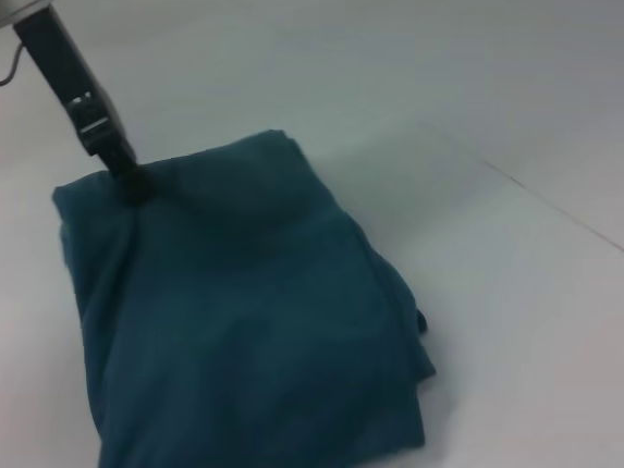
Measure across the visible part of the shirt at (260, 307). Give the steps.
Actual size ≈ 21.5 cm
Opposite edges: (83, 338), (405, 283)
Apparent size = √((405 − 83)² + (338 − 283)²) = 327 px
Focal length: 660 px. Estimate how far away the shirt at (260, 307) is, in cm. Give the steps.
Distance = focal length × actual size ÷ apparent size = 660 × 21.5 ÷ 327 = 43.4 cm
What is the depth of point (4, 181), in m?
0.561
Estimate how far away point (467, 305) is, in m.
0.458
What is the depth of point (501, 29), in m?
0.725
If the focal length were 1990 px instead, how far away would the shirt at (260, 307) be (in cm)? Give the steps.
Distance = focal length × actual size ÷ apparent size = 1990 × 21.5 ÷ 327 = 130.8 cm
